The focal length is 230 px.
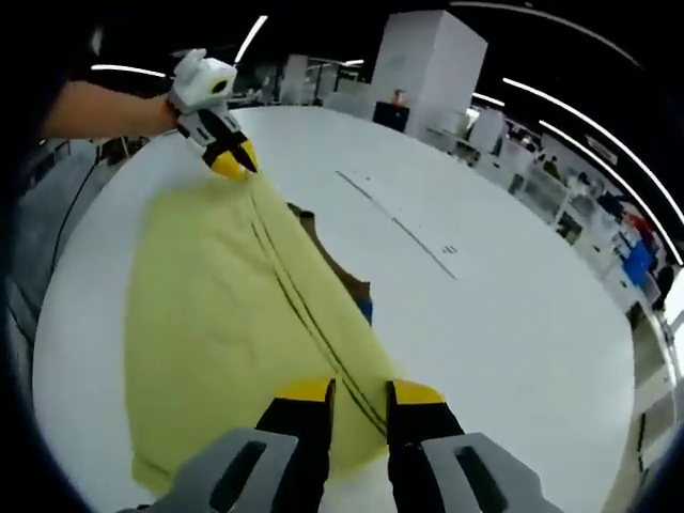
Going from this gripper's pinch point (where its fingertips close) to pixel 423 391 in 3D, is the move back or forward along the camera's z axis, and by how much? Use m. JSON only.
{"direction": "back", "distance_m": 0.036}

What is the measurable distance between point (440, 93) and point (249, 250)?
3051mm

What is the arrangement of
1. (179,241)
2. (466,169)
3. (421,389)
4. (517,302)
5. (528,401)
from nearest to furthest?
(421,389) → (528,401) → (179,241) → (517,302) → (466,169)

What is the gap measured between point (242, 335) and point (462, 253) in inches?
10.20

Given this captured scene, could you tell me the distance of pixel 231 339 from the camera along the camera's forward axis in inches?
5.15

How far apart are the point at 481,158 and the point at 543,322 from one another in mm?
2110

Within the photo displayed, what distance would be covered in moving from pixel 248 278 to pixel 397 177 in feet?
1.172

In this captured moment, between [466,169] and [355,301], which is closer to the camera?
[355,301]

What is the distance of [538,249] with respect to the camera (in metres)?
0.352

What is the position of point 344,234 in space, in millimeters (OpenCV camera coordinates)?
(-9, -42, 244)

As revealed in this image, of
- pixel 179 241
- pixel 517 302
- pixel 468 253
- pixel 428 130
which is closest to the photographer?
pixel 179 241

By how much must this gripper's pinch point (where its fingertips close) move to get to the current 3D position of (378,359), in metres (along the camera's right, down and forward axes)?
(0.004, -0.004, 0.000)

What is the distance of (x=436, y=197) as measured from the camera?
0.385 metres

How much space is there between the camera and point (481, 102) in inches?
147.63

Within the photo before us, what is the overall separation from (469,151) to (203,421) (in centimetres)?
299.7

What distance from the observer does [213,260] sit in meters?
0.174

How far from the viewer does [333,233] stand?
9.57 inches

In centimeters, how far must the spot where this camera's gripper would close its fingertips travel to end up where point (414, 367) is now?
4.0

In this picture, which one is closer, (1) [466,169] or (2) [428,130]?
(1) [466,169]

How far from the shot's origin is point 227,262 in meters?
0.176

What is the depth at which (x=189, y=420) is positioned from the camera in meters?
0.084

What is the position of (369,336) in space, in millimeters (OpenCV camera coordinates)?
(10, 39, 138)

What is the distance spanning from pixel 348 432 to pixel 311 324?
2.86 inches

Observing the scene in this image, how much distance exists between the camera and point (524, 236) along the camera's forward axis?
1.221ft

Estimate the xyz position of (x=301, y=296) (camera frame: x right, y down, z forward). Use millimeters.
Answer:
(-38, 17, 165)

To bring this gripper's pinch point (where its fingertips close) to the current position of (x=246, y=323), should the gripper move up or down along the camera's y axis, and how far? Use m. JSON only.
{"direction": "up", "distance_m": 0.022}

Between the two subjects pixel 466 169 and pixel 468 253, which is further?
pixel 466 169
